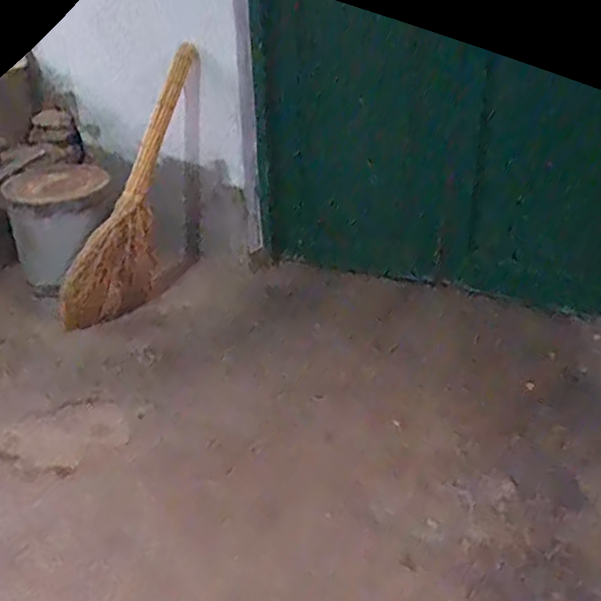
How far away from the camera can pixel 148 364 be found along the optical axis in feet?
4.659

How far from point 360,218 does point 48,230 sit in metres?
0.844

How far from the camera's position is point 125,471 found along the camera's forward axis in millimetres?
1142

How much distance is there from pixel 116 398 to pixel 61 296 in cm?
35.5

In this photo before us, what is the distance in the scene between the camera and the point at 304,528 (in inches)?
39.72

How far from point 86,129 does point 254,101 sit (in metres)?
0.512

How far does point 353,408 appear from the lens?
4.363ft

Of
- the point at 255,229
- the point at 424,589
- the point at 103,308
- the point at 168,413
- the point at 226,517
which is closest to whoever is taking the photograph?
the point at 424,589

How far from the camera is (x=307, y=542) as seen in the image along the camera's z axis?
38.43 inches

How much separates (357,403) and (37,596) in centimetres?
67.0

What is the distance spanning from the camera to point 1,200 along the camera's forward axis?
155.3cm

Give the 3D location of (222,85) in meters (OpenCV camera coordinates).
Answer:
(-0.197, -0.546, 1.627)

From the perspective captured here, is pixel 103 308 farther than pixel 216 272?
No

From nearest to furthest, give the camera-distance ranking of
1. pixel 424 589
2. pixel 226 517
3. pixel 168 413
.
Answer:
pixel 424 589, pixel 226 517, pixel 168 413

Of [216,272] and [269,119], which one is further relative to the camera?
[216,272]

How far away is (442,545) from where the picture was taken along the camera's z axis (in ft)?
3.276

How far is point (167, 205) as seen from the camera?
1796mm

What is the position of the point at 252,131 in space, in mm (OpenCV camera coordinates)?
(-126, -442, 1678)

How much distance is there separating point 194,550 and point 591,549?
23.97 inches

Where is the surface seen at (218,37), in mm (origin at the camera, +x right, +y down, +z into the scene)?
(-202, -649, 1583)

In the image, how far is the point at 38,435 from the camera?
1212mm

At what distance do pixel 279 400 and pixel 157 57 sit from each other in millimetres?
975

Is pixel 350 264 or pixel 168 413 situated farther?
pixel 168 413
